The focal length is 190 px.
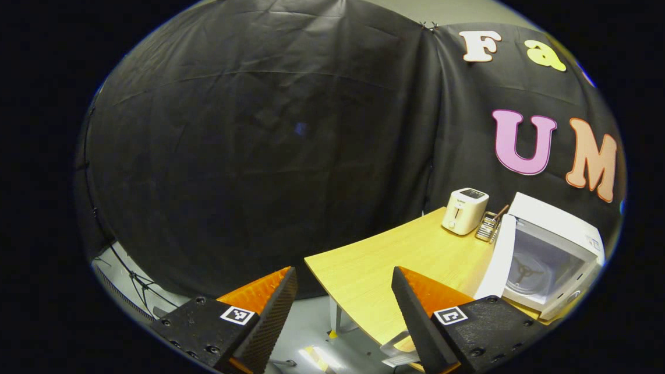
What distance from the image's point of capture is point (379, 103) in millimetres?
669

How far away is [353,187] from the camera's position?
0.72 meters

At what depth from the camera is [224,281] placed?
2.079 ft

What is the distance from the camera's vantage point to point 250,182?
57.6cm

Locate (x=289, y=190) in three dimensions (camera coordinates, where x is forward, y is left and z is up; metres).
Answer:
(0.635, 0.151, -0.012)

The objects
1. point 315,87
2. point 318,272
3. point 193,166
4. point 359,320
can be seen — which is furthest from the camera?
point 315,87

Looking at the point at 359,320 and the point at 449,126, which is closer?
the point at 359,320

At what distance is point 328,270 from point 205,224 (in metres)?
0.48

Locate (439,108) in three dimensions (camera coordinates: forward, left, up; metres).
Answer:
(0.772, -0.552, 0.475)

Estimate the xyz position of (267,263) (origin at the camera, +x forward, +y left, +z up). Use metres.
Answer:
(0.686, 0.277, -0.361)

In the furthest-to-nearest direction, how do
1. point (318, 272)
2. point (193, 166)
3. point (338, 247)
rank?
point (338, 247) > point (193, 166) > point (318, 272)

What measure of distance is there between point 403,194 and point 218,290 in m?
1.09

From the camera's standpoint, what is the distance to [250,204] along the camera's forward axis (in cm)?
59.6

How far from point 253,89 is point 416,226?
0.81 m

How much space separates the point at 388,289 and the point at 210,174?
0.64 meters

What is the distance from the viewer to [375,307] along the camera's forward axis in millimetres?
310

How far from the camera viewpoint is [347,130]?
0.65 m

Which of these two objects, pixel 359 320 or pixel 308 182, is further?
pixel 308 182

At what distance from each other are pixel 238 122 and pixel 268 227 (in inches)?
16.91

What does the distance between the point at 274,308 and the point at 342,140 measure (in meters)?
0.64

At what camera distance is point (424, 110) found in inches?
30.00

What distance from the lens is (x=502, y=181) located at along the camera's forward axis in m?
0.57

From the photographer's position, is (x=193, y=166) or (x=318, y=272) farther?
(x=193, y=166)
